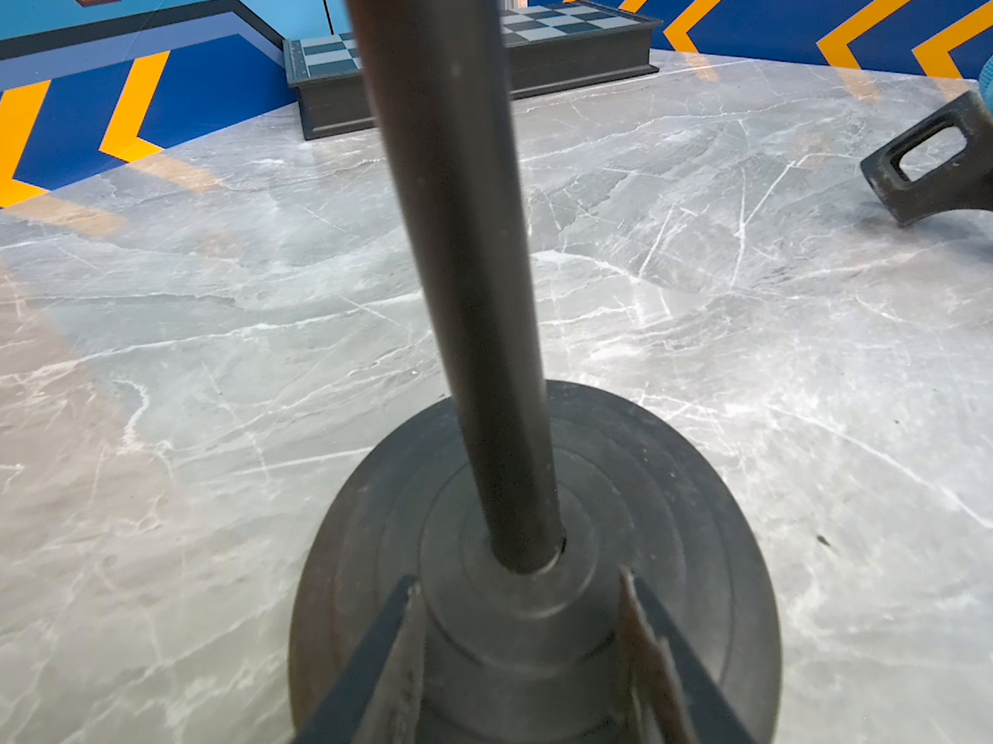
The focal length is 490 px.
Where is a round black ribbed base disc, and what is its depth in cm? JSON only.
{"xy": [520, 637], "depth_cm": 9.4}
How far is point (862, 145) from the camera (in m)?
0.316
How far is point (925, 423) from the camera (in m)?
0.157
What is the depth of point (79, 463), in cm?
16.3
